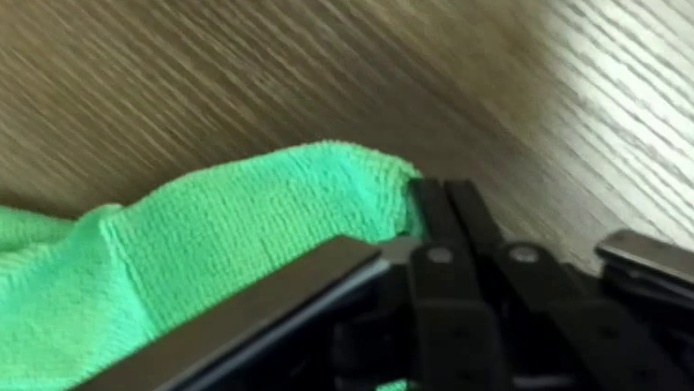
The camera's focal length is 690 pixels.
**Question:** Give me the depth of the surface at (253, 16). Answer in centimeters. Tell me briefly.
**Answer:** It's about 20.8 cm away.

**Question:** In this photo, does the surface at (11, 188) lie less than 30 cm from the point the shot was taken from?
**Answer:** yes

**Question:** The surface at (183, 139) — depth, in centimeters? Tell me briefly.
**Answer:** Somewhere near 21.7 cm.

**Question:** distance camera the surface at (623, 386)
Answer in centimeters. Tell me briefly.
**Answer:** 8.5 cm from the camera.

**Question:** Which one is closer up, the surface at (129, 136) or the surface at (423, 203)? Tell me briefly.
**Answer:** the surface at (423, 203)

**Question:** Guess how far the surface at (203, 157) is from the lens. Answer in centimeters. Tell me briefly.
**Answer:** Roughly 21.8 cm from the viewpoint.

